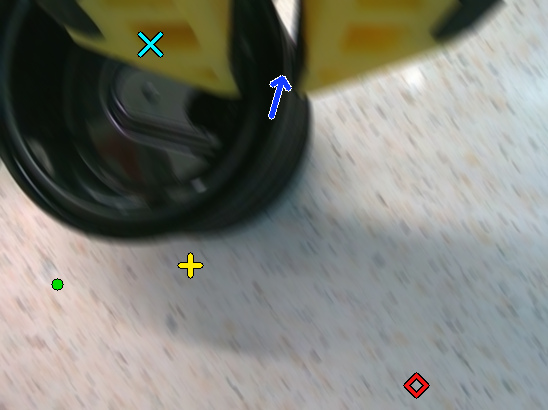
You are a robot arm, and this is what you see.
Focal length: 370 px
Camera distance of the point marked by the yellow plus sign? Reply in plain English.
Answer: The point marked by the yellow plus sign is at a depth of 16.3cm.
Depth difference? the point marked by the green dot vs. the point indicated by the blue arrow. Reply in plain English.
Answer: The point marked by the green dot is farther from the camera than the point indicated by the blue arrow by 7.3cm.
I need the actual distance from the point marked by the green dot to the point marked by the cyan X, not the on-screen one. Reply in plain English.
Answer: The straight-line distance between the point marked by the green dot and the point marked by the cyan X is 14.0cm.
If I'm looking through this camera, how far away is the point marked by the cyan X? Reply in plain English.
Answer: The distance from the camera to the point marked by the cyan X is 6.8cm.
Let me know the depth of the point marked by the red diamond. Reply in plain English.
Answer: From the viewpoint of this photo, the point marked by the red diamond is 15.1cm away.
